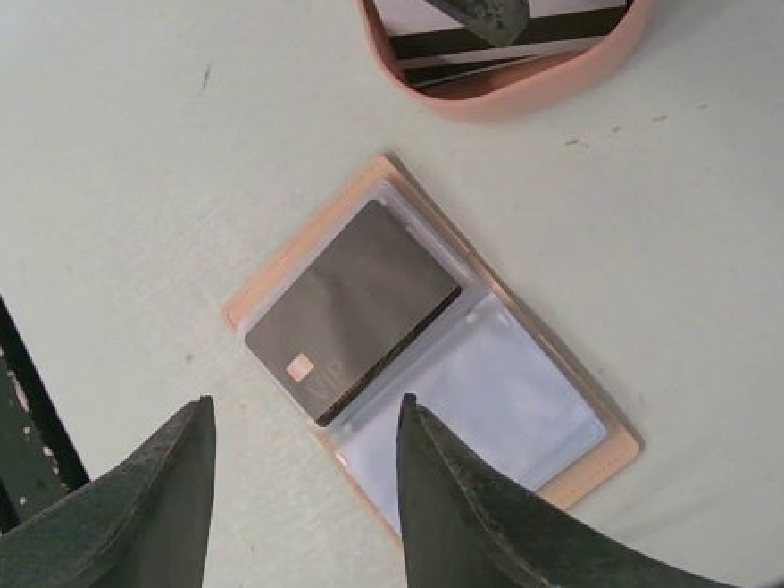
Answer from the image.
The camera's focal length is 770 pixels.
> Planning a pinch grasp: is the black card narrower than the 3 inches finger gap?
yes
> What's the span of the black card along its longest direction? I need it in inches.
around 3.3 inches
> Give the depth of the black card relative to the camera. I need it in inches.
around 12.6 inches
